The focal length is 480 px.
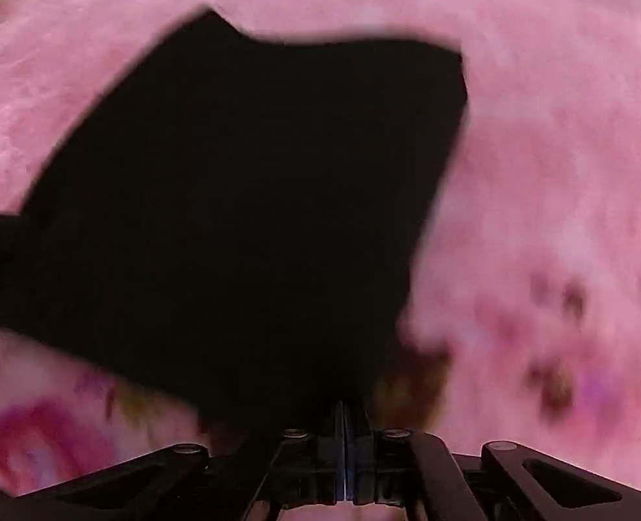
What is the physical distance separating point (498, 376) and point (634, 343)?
7.3 centimetres

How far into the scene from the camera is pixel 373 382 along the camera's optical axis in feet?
0.61

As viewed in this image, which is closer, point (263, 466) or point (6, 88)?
point (263, 466)

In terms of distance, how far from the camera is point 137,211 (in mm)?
231

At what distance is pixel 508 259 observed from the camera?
22.8 cm

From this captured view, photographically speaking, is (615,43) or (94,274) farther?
(615,43)

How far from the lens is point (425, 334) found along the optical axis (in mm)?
201

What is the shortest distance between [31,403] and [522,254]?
0.818 feet

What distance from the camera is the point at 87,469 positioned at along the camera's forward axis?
169mm

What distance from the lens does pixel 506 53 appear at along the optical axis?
0.44 metres

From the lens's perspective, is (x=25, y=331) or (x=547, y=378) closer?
(x=547, y=378)

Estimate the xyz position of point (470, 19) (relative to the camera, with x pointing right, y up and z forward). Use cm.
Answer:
(17.3, 28.6, 50.2)

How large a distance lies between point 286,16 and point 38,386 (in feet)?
1.60

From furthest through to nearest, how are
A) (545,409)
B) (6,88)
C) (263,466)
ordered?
(6,88)
(545,409)
(263,466)

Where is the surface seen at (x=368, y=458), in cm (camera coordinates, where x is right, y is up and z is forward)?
(1.0, -4.3, 9.9)

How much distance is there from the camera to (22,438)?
0.586ft

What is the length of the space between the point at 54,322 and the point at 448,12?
53.5 centimetres

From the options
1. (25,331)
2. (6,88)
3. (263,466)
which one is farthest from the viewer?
(6,88)

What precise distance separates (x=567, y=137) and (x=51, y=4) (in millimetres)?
927

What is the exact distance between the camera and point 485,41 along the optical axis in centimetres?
45.7

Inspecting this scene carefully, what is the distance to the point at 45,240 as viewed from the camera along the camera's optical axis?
0.728 feet

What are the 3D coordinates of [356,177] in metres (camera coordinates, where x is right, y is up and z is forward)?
(0.017, 0.041, 0.234)

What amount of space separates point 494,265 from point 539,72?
0.28m
